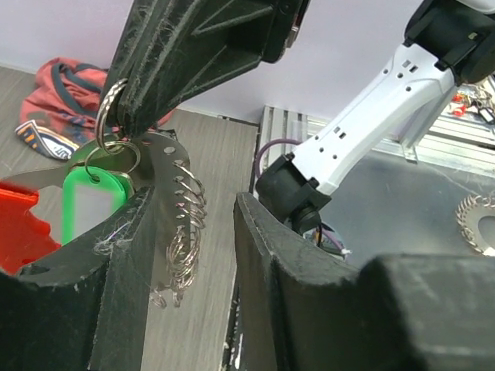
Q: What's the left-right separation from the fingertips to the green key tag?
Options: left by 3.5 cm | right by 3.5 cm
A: left by 3.5 cm
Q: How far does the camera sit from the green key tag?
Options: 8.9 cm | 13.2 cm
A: 13.2 cm
